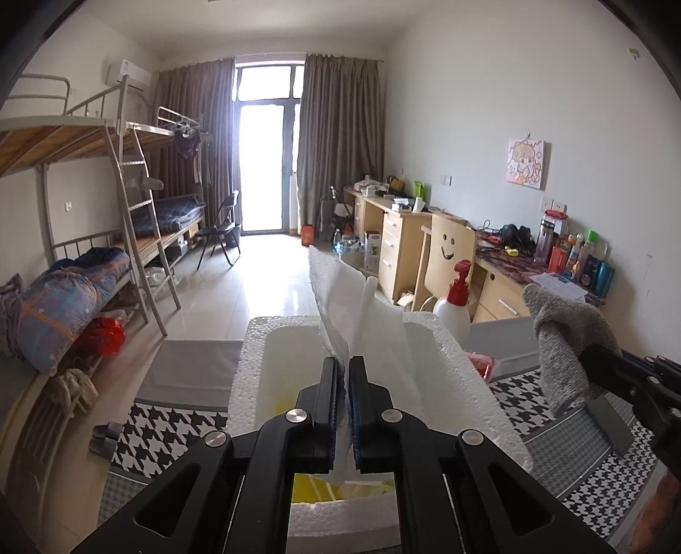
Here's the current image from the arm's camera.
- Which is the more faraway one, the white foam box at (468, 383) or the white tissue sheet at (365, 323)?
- The white foam box
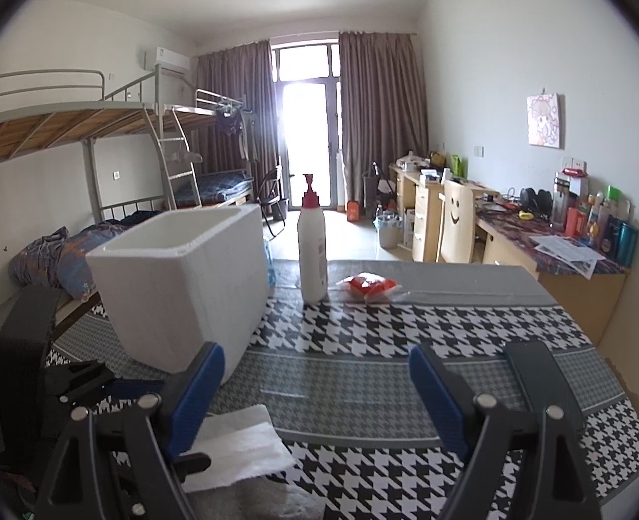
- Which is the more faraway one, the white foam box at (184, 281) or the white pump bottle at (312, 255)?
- The white pump bottle
